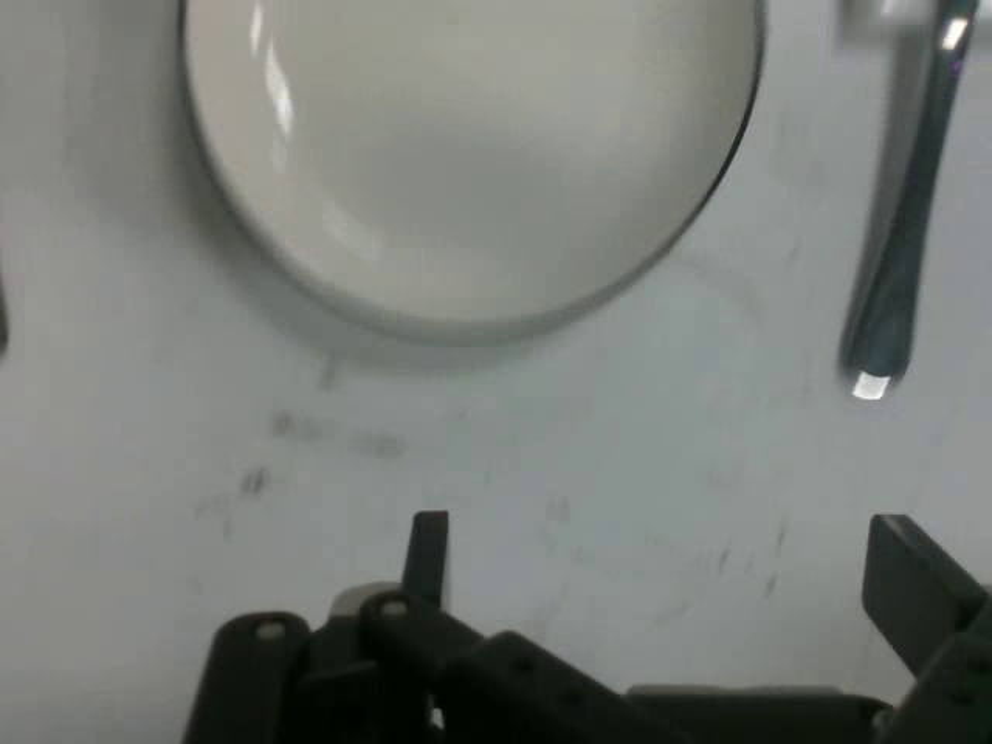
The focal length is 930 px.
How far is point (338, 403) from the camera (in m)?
0.321
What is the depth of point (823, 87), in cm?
32.0
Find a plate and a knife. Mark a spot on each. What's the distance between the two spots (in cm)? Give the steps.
Plate: pixel (465, 140), depth ≈ 31.7 cm
Knife: pixel (887, 310), depth ≈ 32.1 cm
Difference across the image ≈ 15.4 cm
Depth difference = 32.1 − 31.7 = 0.4 cm
Straight-line distance = √(difference across the image² + depth difference²) = √(15.4² + 0.4²) = 15.4 cm
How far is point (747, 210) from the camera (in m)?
0.321
